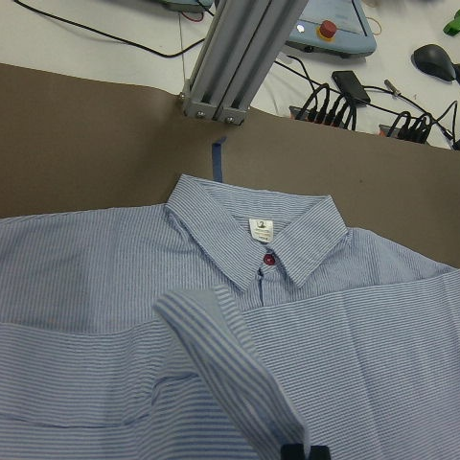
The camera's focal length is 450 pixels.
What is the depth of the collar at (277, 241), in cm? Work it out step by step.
Physical span ≈ 15.1 cm
Endpoints: (185, 228), (332, 249)
Span in the image = √((332 - 185)² + (249 - 228)²) = 148 px
Depth = focal length · physical span / span in the image = 450 · 15.1 / 148 = 45.9 cm
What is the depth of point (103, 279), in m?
0.355
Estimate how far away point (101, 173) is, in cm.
39.8
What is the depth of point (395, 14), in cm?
100.3
